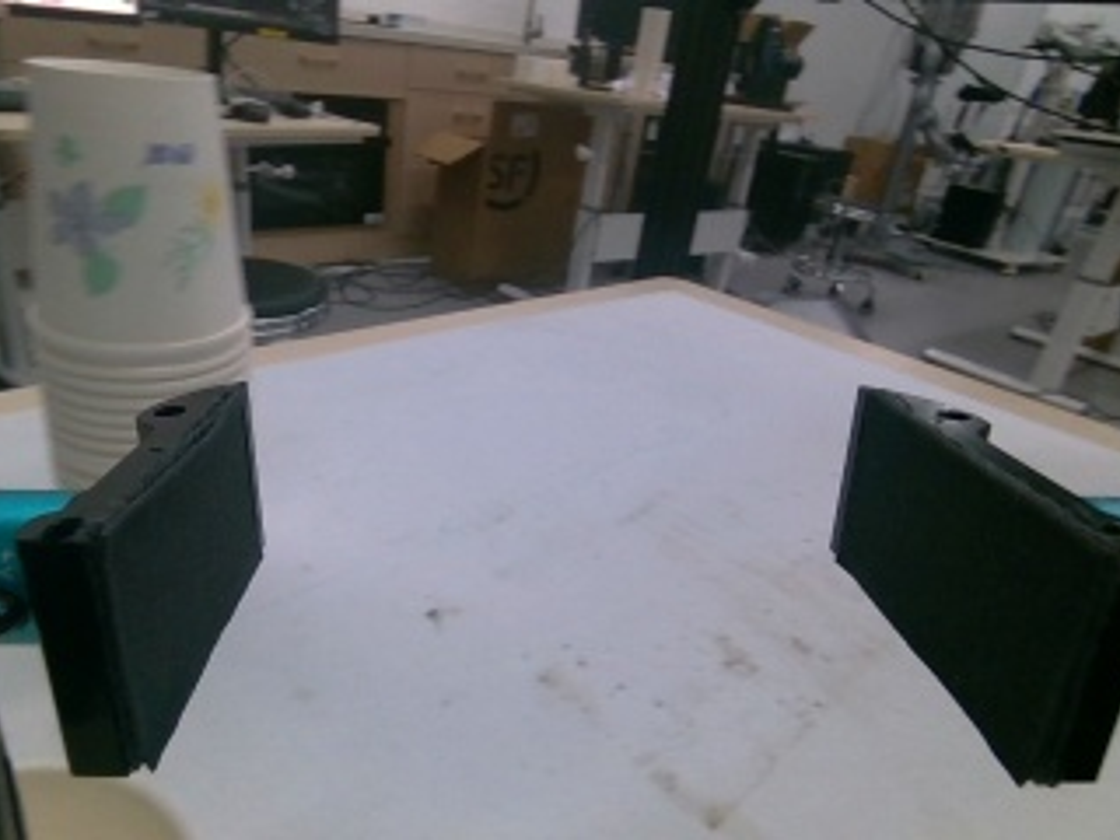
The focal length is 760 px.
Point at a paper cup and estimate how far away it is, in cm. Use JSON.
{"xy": [138, 260], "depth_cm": 22.8}
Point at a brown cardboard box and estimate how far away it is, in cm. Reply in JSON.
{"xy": [509, 173], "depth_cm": 266.9}
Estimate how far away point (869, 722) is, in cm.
26.8
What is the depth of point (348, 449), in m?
0.400
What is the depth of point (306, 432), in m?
0.413
